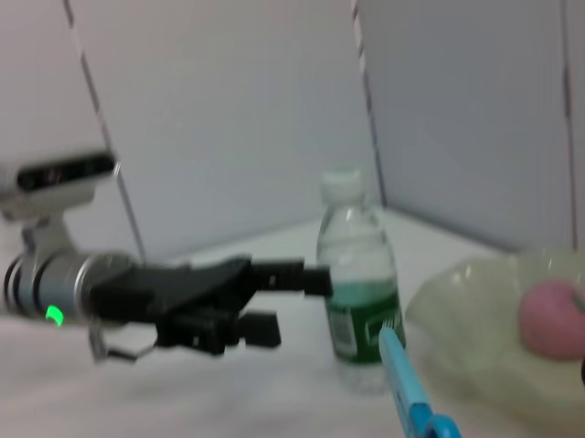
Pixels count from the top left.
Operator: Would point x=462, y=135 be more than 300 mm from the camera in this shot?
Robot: yes
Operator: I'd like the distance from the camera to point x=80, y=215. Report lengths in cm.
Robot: 79.4 cm
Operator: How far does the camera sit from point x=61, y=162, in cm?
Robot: 35.8 cm
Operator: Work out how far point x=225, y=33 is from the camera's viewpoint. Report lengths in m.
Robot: 0.793 m
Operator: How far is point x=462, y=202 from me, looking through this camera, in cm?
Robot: 72.9 cm
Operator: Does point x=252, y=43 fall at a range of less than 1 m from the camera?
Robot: yes
